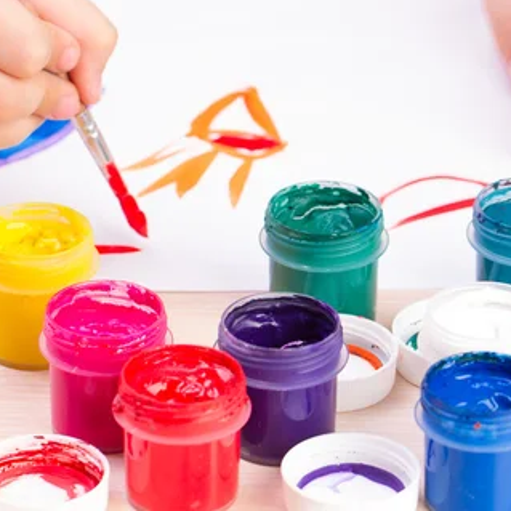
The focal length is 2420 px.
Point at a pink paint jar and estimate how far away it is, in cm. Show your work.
Pixel: (96, 353)
Endpoints: (74, 436), (116, 281)
Span in pixels = sqrt((116 - 74)^2 + (436 - 281)^2) = 161 px
Physical span ≈ 4.3 cm
Depth = focal length * physical span / span in pixels = 2420 * 4.3 / 161 = 64.6 cm
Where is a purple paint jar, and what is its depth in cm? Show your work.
Pixel: (284, 369)
Endpoints: (279, 463), (282, 293)
Span in pixels = sqrt((282 - 279)^2 + (463 - 293)^2) = 170 px
Physical span ≈ 4.5 cm
Depth = focal length * physical span / span in pixels = 2420 * 4.5 / 170 = 64.1 cm
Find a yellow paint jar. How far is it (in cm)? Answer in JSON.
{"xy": [26, 274], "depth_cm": 68.1}
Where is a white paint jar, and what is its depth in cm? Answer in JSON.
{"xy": [486, 322], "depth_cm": 67.8}
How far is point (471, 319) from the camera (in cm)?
67.9
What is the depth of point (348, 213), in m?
0.710
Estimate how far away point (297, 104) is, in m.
0.820
